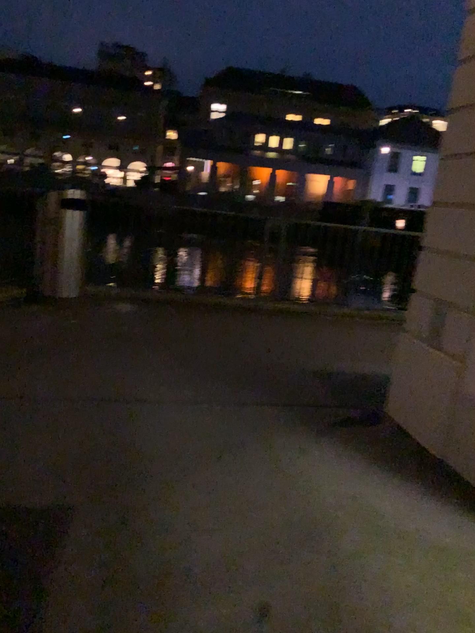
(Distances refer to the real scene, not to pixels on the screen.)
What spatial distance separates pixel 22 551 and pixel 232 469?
102 cm

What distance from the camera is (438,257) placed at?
9.96 feet

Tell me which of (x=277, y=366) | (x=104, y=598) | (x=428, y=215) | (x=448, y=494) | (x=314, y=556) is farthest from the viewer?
(x=277, y=366)

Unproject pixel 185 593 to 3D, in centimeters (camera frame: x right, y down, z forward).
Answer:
(-17, 96, 177)

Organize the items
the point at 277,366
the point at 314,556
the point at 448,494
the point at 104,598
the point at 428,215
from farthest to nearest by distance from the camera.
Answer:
the point at 277,366 → the point at 428,215 → the point at 448,494 → the point at 314,556 → the point at 104,598

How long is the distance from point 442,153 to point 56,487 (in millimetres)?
2724

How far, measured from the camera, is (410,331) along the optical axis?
3.22 meters

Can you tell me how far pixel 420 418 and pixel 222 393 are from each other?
1274mm

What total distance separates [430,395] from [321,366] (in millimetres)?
1410

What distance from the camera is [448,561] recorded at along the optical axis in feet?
6.74

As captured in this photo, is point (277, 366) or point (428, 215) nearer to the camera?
point (428, 215)

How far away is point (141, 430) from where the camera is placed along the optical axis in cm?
290

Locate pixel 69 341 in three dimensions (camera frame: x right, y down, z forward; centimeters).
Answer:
(-138, 26, 431)

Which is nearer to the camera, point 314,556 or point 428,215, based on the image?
point 314,556

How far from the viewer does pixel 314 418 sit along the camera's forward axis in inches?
131

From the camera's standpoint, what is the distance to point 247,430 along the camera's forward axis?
305 cm

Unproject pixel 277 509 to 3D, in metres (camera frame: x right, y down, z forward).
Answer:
(0.18, 0.87, 2.29)

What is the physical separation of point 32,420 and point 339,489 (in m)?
1.70

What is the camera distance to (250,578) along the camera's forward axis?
6.13ft

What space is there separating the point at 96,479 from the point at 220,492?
1.88 feet

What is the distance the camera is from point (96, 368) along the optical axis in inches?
148

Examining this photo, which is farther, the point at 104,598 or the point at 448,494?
the point at 448,494

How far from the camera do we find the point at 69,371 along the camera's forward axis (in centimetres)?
366
